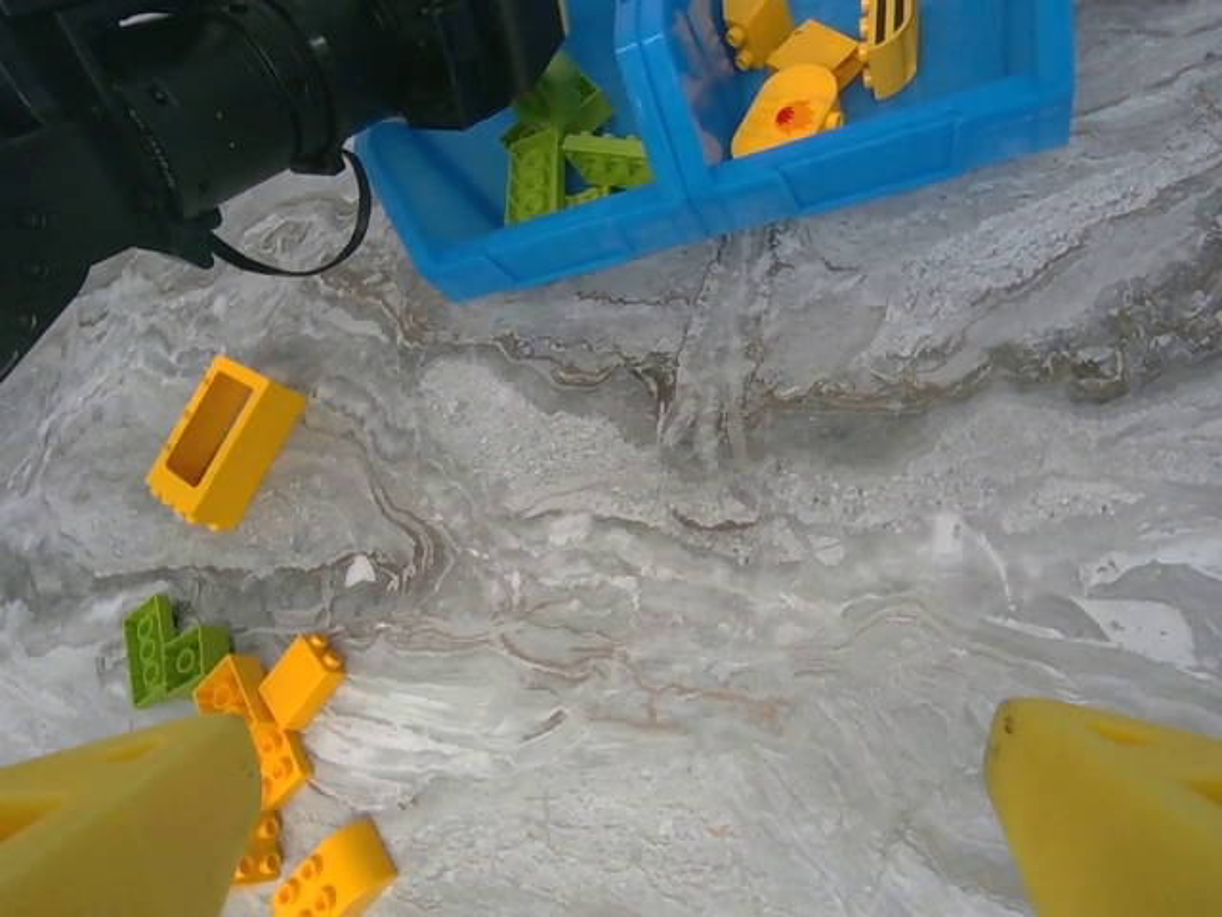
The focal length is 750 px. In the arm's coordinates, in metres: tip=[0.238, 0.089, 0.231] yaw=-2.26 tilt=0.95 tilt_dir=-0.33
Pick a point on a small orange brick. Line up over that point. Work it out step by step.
Small orange brick: at (308, 673)
Where the gripper would land: (884, 771)
Gap right in the image ≈ -0.278 m
Gap up in the image ≈ 0.053 m
Image right, in the arm's axes = (cos(yaw), sin(yaw)) = (cos(-2.26), sin(-2.26)) = (-0.636, -0.772)
Image up, in the arm's axes = (-sin(yaw), cos(yaw)) = (0.772, -0.636)
Move = gap right · image right + gap up · image up = -0.278 · (-0.636, -0.772) + 0.053 · (0.772, -0.636) = (0.218, 0.181) m
New position = tip + move = (0.238, 0.089) + (0.218, 0.181) = (0.456, 0.270) m
Length of the move = √(0.218² + 0.181²) = 0.283 m
Already lined up (within 0.02 m)? 0.283 ≥ 0.02, so no
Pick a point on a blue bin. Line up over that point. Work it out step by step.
Blue bin: at (986, 100)
Where the gripper would land: (884, 771)
Gap right in the image ≈ 0.084 m
Gap up in the image ≈ 0.236 m
Image right, in the arm's axes = (cos(yaw), sin(yaw)) = (cos(-2.26), sin(-2.26)) = (-0.636, -0.772)
Image up, in the arm's axes = (-sin(yaw), cos(yaw)) = (0.772, -0.636)
Move = gap right · image right + gap up · image up = 0.084 · (-0.636, -0.772) + 0.236 · (0.772, -0.636) = (0.129, -0.215) m
New position = tip + move = (0.238, 0.089) + (0.129, -0.215) = (0.367, -0.126) m
Length of the move = √(0.129² + (-0.215)²) = 0.251 m
Already lined up (within 0.02 m)? 0.251 ≥ 0.02, so no
